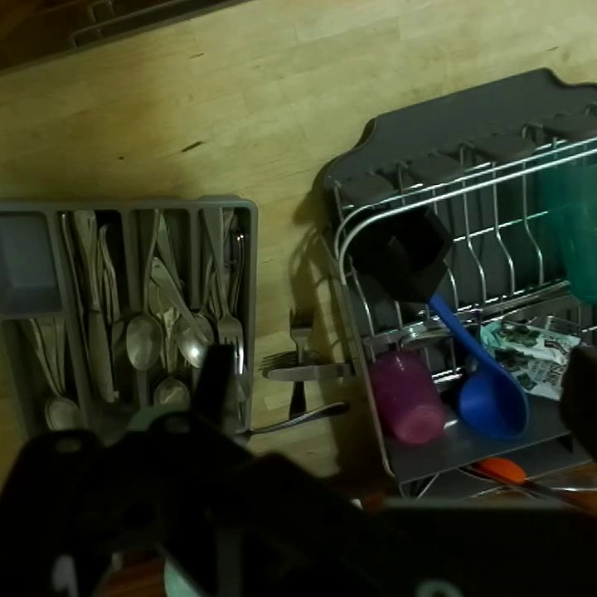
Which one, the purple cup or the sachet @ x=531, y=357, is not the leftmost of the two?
the sachet

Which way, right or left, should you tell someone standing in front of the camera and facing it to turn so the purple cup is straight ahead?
left

